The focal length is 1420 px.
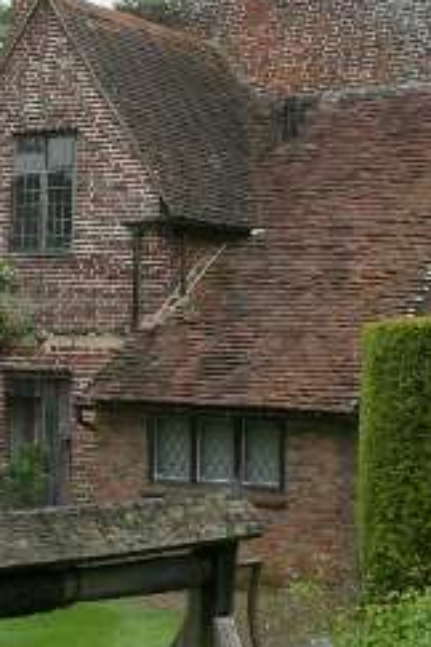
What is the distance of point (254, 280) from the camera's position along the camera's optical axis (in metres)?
19.5

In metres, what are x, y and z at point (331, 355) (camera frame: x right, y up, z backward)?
(1.44, -0.40, -17.64)

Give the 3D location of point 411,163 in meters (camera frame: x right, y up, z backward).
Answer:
(2.73, 2.23, -19.81)

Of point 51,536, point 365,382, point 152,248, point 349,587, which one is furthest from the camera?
point 152,248

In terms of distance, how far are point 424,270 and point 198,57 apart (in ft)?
22.6

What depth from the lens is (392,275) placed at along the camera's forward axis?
1813cm

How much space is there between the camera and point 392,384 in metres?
13.2

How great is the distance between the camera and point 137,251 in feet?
65.3

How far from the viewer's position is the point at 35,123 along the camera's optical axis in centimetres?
2144

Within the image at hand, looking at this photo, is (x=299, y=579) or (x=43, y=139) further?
(x=43, y=139)

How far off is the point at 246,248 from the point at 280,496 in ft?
13.3

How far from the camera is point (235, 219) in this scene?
20.3m

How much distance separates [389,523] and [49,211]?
985 cm

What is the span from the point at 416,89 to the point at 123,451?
6945 mm

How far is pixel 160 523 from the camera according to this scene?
6291 millimetres

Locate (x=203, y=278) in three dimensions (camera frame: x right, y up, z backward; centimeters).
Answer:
(-17, 63, -1992)

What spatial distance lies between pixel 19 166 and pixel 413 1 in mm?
6451

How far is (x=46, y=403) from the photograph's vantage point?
68.8 ft

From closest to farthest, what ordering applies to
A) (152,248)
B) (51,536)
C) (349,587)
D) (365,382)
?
(51,536) < (365,382) < (349,587) < (152,248)

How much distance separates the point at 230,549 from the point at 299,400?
422 inches

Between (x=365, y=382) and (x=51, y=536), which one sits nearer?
(x=51, y=536)

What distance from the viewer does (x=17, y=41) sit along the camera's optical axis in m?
21.8

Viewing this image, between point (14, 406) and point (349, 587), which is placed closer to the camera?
point (349, 587)
